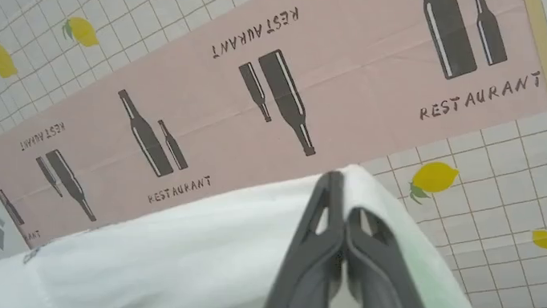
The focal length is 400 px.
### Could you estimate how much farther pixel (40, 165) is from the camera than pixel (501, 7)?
Approx. 456 mm.

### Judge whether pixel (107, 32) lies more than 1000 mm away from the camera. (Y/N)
N.

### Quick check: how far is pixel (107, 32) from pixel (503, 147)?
Approx. 701 mm.

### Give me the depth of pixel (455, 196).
Approx. 594 mm.

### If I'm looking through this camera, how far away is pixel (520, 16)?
Approx. 480 mm.

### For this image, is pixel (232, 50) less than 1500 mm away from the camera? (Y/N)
Y.

